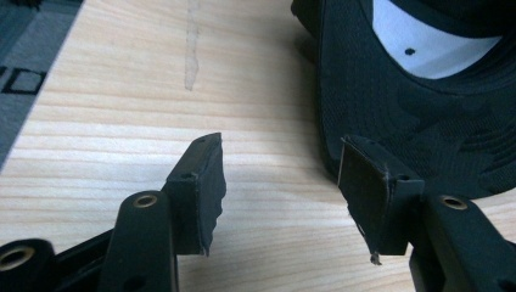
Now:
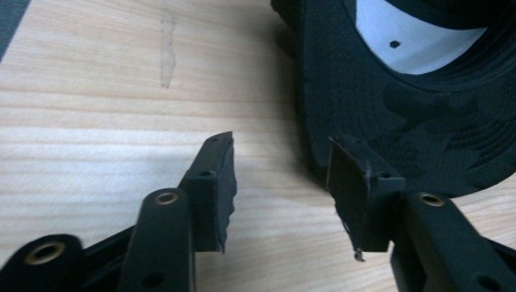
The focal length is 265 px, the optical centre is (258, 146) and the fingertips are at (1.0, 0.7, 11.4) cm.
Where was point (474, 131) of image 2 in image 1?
[488, 135]
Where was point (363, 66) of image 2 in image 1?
[378, 65]
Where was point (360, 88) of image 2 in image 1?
[375, 86]
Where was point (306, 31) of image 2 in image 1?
[324, 29]
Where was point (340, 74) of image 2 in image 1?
[355, 72]
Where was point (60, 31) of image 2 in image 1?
[100, 41]
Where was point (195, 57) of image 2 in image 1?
[216, 63]
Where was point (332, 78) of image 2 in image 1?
[348, 75]
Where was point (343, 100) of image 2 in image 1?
[358, 97]
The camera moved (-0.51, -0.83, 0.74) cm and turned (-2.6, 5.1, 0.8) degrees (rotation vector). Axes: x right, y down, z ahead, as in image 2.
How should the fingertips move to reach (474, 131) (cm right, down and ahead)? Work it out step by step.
Same point in image 1: (488, 135)
Lens distortion: too large to triangulate
Depth by eye ≈ 16.4 cm
Right of the camera ≈ 13.6 cm
Down from the camera ≈ -0.9 cm
From the fingertips = (right, down, depth) - fingertips = (13.6, -0.9, 16.4) - (1.0, 0.7, 11.4) = (12.6, -1.6, 5.0) cm
Between the fingers? no
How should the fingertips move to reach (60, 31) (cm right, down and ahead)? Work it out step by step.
Same point in image 1: (100, 41)
Lens distortion: small
Corrected for the turn = (100, 41) rotated by (2.6, -5.1, -0.8) degrees = (61, 22)
Parallax in y = 22 - 31 = -9 px, too small to triangulate
Depth by eye ≈ 15.7 cm
Right of the camera ≈ -11.9 cm
Down from the camera ≈ -6.9 cm
From the fingertips = (right, down, depth) - fingertips = (-11.9, -6.9, 15.7) - (1.0, 0.7, 11.4) = (-12.9, -7.6, 4.3) cm
Between the fingers? no
